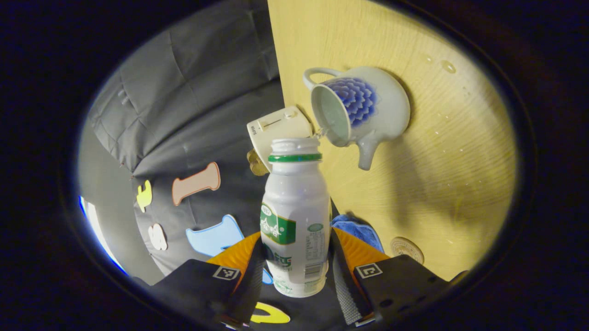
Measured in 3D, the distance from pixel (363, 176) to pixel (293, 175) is 9.6 in.
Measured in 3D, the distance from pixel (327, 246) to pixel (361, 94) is 5.9 in.
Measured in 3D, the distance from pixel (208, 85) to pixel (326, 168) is 26.7 in.
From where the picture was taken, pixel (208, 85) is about 19.2 in away.
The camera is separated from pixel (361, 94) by 4.2 in.
